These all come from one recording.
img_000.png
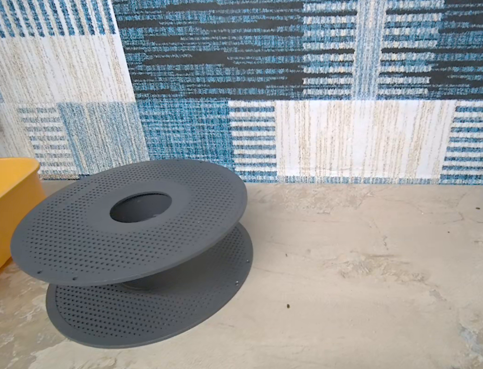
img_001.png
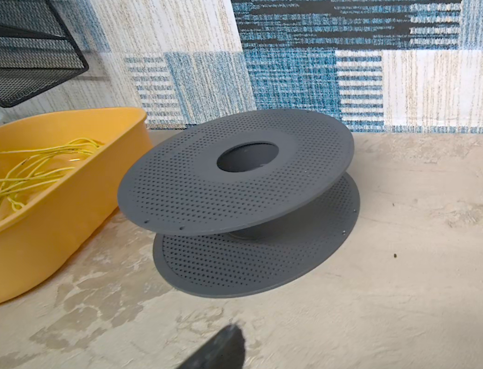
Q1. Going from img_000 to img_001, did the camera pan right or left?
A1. left

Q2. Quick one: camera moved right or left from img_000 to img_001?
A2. left

